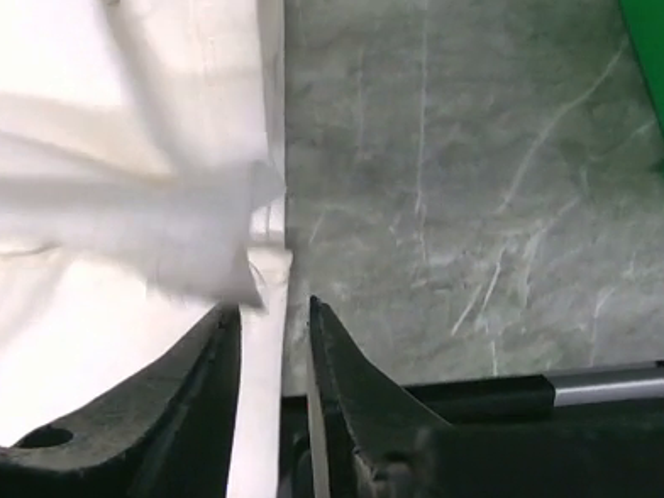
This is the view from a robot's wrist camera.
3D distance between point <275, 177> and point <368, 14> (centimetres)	6
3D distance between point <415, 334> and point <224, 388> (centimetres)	15
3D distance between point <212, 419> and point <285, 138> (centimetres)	13
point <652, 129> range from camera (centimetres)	26
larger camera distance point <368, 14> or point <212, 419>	point <368, 14>
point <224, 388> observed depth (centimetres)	14
